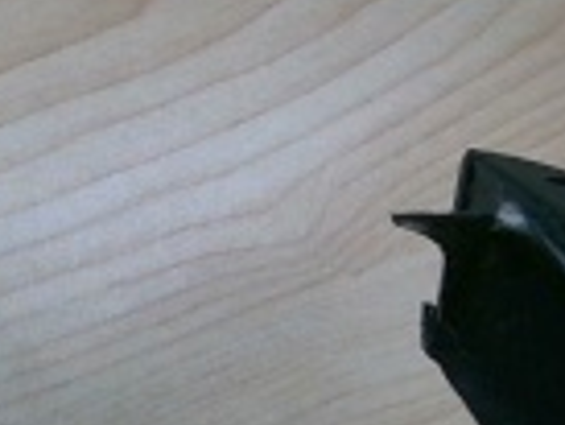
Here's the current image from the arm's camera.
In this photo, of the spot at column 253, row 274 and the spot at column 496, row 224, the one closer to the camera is the spot at column 496, row 224.
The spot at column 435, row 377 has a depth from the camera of 16.6cm.
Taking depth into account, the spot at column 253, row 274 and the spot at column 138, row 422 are 3.6cm apart.
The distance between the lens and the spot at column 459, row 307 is 10.7cm.
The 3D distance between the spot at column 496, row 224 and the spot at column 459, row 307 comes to 1.2cm.
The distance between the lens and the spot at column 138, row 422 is 14.5cm.
